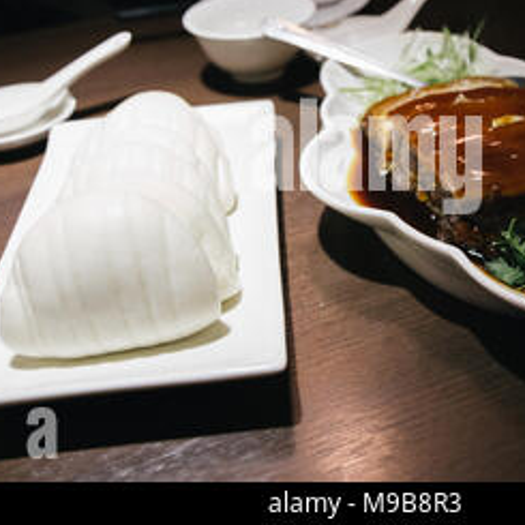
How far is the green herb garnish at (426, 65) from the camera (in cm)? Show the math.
Opposite edges: (341, 89), (479, 51)
Physical span ≈ 10.9 cm
Span in the image = √((479 − 341)² + (89 − 51)²) = 143 px
Focal length ≈ 700 px
Distance = focal length × physical span ÷ span in the image = 700 × 10.9 ÷ 143 = 53.4 cm
